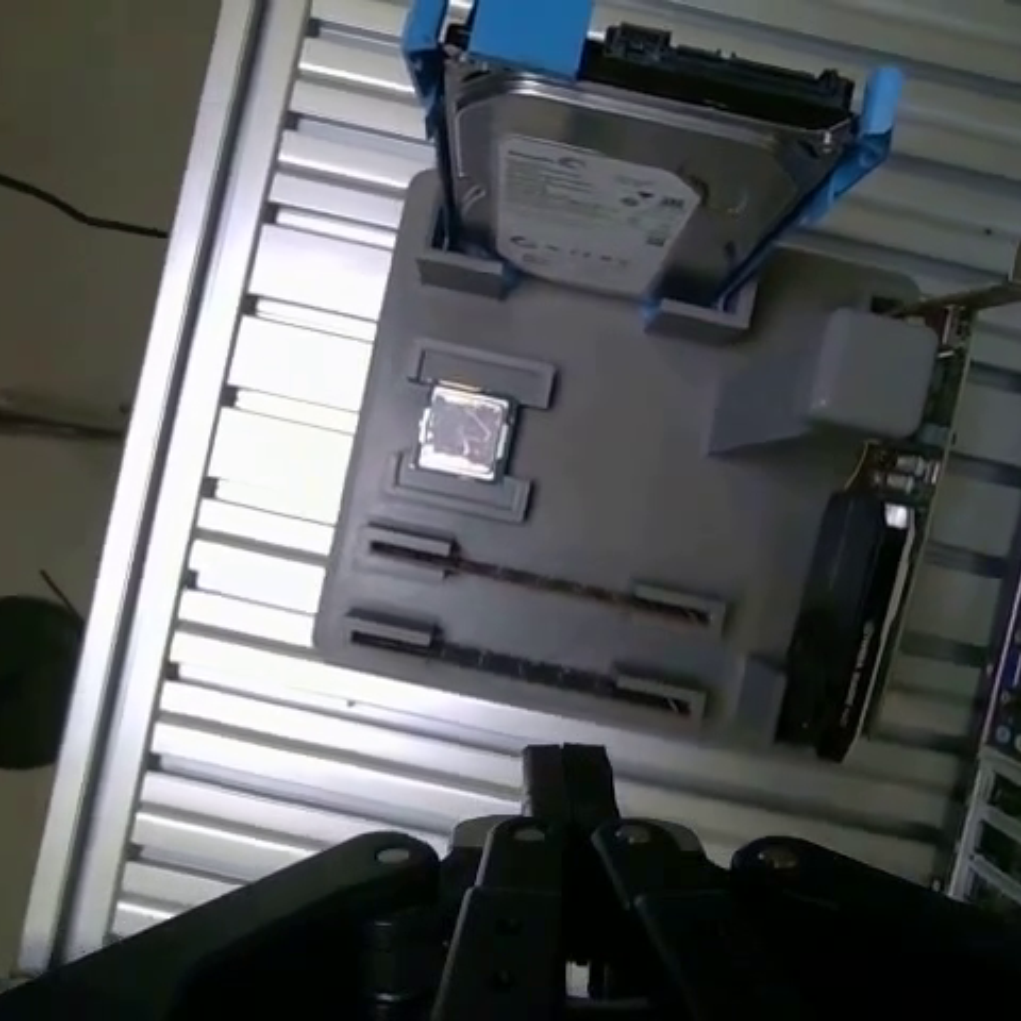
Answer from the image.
Q1. Tell me if the processor chip at pixel 466,424 would slide into a 5 centimetres opening without touching the sides.
A1. yes

Q2. Straight-line distance, the processor chip at pixel 466,424 to the hard drive at pixel 637,179? Roughly is fine.
A2. ~13 centimetres

Q3. What is the depth value of the processor chip at pixel 466,424? Roughly is fine.
A3. ~33 centimetres

Q4. Need depth of the hard drive at pixel 637,179 from the camera. Roughly is fine.
A4. ~23 centimetres

